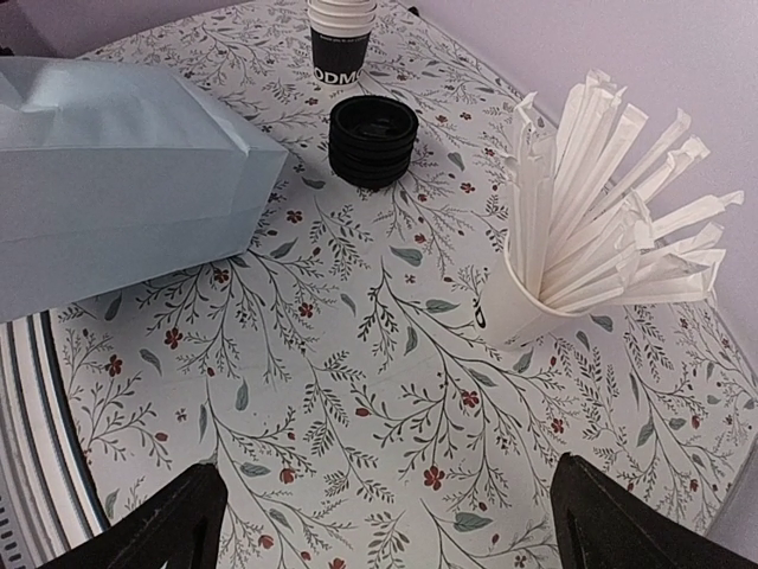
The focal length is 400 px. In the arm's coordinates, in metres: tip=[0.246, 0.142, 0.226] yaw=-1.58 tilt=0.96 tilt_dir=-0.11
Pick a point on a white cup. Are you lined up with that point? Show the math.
White cup: pixel (512, 319)
Where the gripper would land if lowered straight down: (344, 489)
Error right in the image ≈ 0.122 m
Error up in the image ≈ 0.118 m
Image right, in the arm's axes = (cos(yaw), sin(yaw)) = (cos(-1.58), sin(-1.58)) = (-0.009, -1.000)
Image up, in the arm's axes = (-sin(yaw), cos(yaw)) = (1.000, -0.009)
Move = error right * image right + error up * image up = 0.122 * (-0.009, -1.000) + 0.118 * (1.000, -0.009) = (0.117, -0.123) m
New position = tip + move = (0.246, 0.142) + (0.117, -0.123) = (0.363, 0.019) m
Distance to move = sqrt(0.117^2 + (-0.123)^2) = 0.170 m
Lined up (within 0.02 m)? 0.170 >= 0.02, so no
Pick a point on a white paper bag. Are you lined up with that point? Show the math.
White paper bag: pixel (135, 180)
Where the gripper would land if lowered straight down: (344, 489)
Error right in the image ≈ -0.140 m
Error up in the image ≈ 0.157 m
Image right, in the arm's axes = (cos(yaw), sin(yaw)) = (cos(-1.58), sin(-1.58)) = (-0.009, -1.000)
Image up, in the arm's axes = (-sin(yaw), cos(yaw)) = (1.000, -0.009)
Move = error right * image right + error up * image up = -0.140 * (-0.009, -1.000) + 0.157 * (1.000, -0.009) = (0.158, 0.139) m
New position = tip + move = (0.246, 0.142) + (0.158, 0.139) = (0.404, 0.281) m
Distance to move = sqrt(0.158^2 + 0.139^2) = 0.210 m
Lined up (within 0.02 m)? 0.210 >= 0.02, so no
